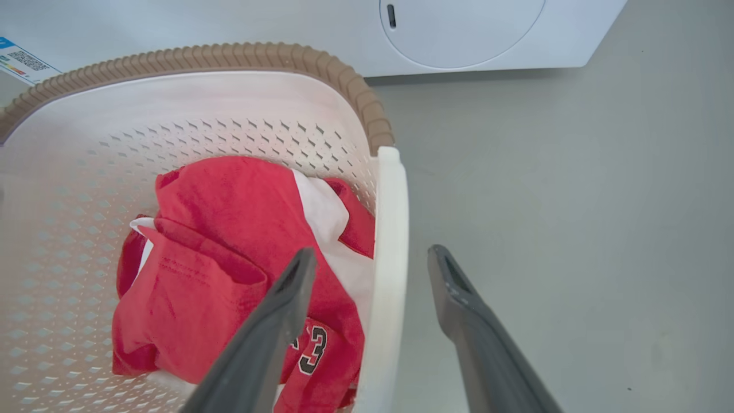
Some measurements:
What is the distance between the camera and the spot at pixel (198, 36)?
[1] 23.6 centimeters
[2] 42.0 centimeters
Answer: 1
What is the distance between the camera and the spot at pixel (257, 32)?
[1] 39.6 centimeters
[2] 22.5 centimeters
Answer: 2
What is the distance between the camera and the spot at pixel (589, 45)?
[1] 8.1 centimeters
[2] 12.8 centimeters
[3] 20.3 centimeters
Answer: 3
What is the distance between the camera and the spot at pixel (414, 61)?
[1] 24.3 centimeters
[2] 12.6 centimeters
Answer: 1
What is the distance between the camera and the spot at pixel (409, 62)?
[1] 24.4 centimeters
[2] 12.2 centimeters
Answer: 1
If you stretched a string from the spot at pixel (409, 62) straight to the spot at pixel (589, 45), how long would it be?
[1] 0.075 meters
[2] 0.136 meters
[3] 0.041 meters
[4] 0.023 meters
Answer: 2
